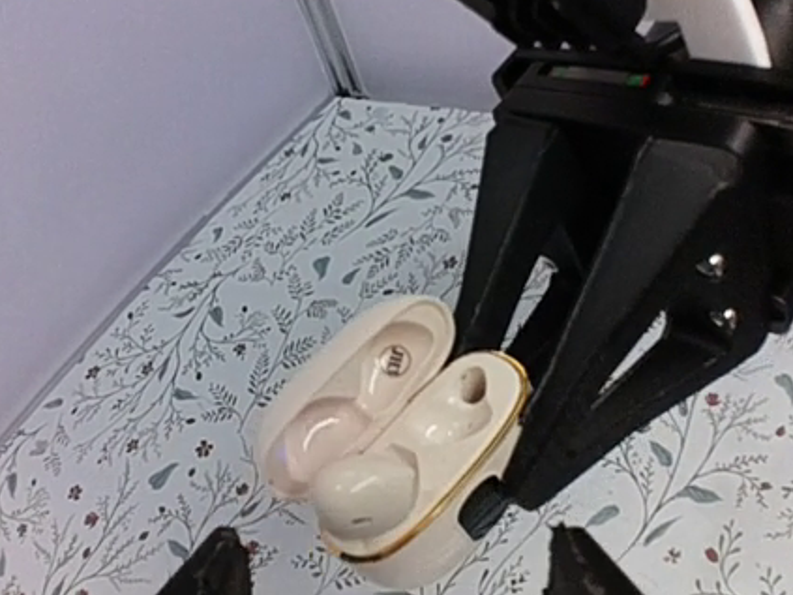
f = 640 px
- Reading the image line by line, starting at the top like a page of text, which of the cream earbud @ (362, 494) or the lid @ (362, 378) comes earlier? Format: JSON
- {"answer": "the lid"}
- If you crop this photo from the bottom edge upward, is the cream earbud @ (362, 494) the last of the two to be cut away, compared with the lid @ (362, 378)? Format: JSON
- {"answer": "no"}
